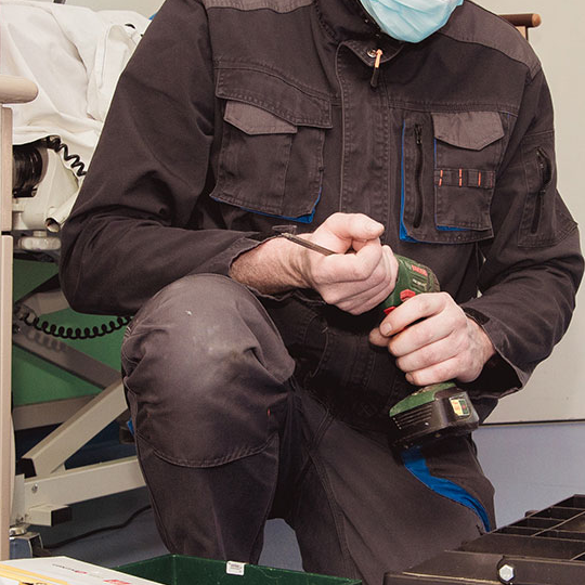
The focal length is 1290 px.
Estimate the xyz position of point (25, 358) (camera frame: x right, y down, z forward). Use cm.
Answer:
(-52, 13, 249)

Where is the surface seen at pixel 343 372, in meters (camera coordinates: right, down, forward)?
(0.06, 0.10, 1.60)

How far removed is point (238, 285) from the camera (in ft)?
4.81

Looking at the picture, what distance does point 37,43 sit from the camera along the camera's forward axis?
2.36 meters

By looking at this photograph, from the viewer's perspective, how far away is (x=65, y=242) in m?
1.59

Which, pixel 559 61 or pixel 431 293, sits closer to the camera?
pixel 431 293

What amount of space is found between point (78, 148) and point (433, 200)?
0.78 meters

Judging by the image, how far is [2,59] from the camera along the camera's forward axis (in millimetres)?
2299

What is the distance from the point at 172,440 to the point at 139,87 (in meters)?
0.48

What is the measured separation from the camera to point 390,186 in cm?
165

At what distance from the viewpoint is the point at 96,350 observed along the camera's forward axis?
2.53 metres

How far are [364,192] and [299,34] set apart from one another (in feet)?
0.75

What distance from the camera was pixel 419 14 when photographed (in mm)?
1609

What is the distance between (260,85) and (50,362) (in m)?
1.05

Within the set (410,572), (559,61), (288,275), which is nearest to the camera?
(410,572)

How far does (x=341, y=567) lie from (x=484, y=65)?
70 cm

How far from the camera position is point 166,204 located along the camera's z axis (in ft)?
5.26

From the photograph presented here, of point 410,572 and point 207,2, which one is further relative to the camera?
point 207,2

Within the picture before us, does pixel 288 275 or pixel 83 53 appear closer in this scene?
pixel 288 275

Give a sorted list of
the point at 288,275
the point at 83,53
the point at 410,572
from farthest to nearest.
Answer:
the point at 83,53 → the point at 288,275 → the point at 410,572

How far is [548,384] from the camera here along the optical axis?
4.29 m

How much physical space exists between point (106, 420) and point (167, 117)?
1025mm

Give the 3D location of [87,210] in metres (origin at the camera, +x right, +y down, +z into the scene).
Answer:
(-0.25, -0.10, 1.57)
